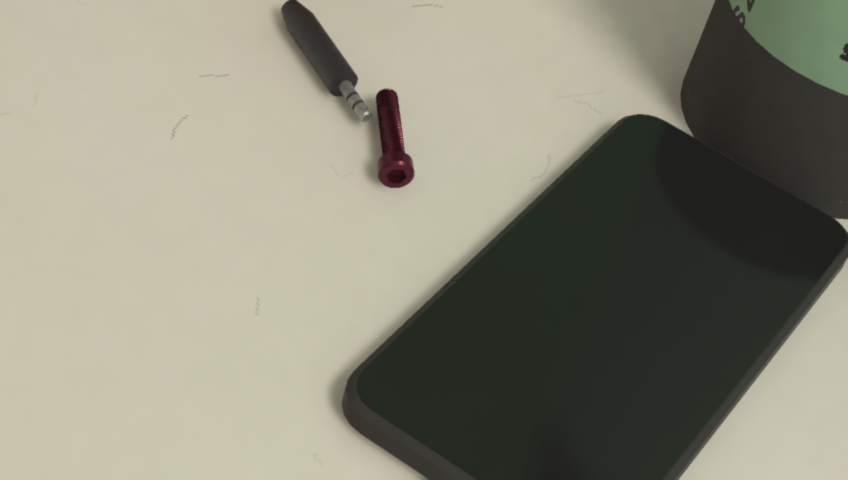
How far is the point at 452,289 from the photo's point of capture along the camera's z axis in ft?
1.464

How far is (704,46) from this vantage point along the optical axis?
52.0 cm

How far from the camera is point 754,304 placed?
0.466 m

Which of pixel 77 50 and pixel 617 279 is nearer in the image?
pixel 617 279

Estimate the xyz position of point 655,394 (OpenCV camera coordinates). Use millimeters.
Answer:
(53, 36, 436)

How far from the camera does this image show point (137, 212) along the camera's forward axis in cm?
45.3

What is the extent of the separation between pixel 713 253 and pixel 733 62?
0.058 m

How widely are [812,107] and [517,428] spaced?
0.432ft

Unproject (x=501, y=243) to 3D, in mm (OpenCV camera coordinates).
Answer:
(19, 1, 462)

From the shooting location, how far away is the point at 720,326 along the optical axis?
45.8cm

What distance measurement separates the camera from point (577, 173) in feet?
1.601

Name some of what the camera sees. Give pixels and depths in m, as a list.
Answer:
- phone (602, 320): 0.450 m
- plug (323, 55): 0.501 m

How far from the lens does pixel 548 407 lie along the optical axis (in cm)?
42.5

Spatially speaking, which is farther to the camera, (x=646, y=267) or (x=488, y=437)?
(x=646, y=267)

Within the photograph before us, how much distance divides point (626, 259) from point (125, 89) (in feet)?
0.444

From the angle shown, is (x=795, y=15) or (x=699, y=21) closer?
(x=795, y=15)

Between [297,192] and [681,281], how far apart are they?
0.321ft

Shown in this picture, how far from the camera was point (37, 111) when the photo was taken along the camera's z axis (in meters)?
0.472
